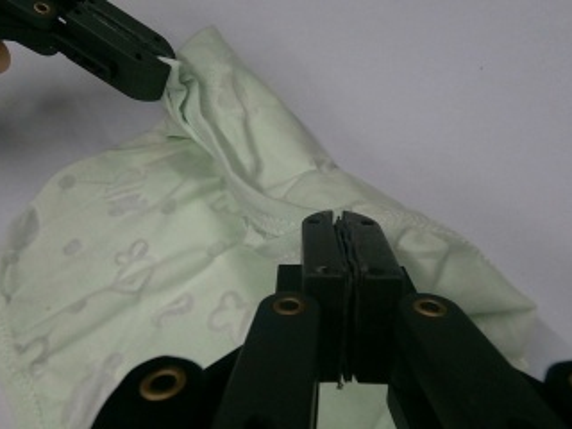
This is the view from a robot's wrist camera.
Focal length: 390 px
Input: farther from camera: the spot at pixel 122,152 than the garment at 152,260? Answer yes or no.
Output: Yes.
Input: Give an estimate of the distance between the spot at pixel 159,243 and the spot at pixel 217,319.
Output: 46 mm.
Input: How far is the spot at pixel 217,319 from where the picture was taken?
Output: 155 mm.
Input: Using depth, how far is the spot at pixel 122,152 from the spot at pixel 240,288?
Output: 107 mm.
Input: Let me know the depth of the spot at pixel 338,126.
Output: 205 mm.
